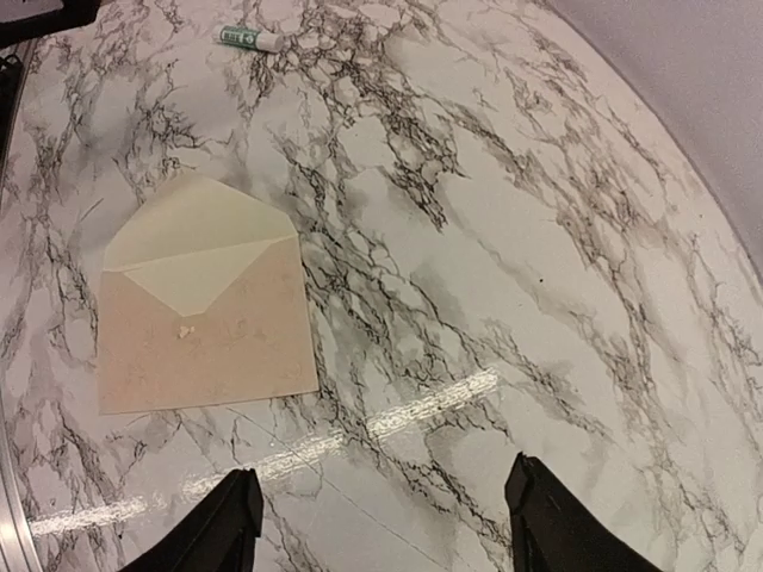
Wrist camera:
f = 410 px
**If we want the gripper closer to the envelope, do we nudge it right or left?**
left

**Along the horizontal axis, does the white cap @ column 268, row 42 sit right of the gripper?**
no

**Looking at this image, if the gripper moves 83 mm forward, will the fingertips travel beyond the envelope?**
no

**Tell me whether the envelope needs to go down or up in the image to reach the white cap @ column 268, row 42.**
up

